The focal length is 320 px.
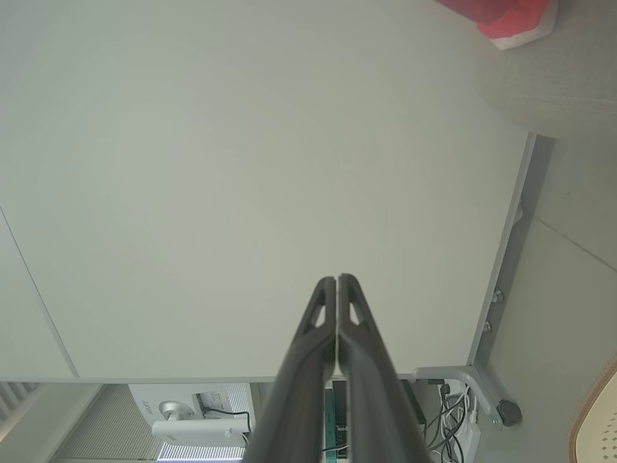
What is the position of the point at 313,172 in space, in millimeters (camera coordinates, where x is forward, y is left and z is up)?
(699, -13, 126)

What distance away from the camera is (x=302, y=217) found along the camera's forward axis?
0.737m

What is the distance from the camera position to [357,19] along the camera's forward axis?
0.597 metres

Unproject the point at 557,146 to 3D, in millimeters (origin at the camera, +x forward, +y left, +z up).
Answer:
(656, -546, 189)

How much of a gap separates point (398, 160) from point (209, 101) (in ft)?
1.318

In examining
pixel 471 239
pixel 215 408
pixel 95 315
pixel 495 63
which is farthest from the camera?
pixel 215 408

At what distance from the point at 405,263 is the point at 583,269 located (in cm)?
36.3

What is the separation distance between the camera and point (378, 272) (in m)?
0.783

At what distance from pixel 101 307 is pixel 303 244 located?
21.55 inches

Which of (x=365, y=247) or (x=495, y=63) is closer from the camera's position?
(x=495, y=63)

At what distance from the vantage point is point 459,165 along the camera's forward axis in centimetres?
68.1

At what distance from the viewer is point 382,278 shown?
78.8cm

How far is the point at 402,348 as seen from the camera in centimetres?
87.4

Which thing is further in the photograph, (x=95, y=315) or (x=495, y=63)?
(x=95, y=315)

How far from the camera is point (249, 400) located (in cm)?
103.6

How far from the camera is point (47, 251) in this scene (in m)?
0.775

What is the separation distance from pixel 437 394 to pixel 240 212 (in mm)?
1221

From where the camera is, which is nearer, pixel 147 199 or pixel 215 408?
pixel 147 199

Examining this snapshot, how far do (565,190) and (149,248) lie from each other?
0.940m

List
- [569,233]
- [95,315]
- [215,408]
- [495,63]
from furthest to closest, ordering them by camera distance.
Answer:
[215,408] > [95,315] > [569,233] > [495,63]

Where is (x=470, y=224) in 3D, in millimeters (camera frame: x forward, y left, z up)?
(729, -389, 18)

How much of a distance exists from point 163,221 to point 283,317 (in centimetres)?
37.4

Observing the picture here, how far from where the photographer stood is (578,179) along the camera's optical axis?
0.595m
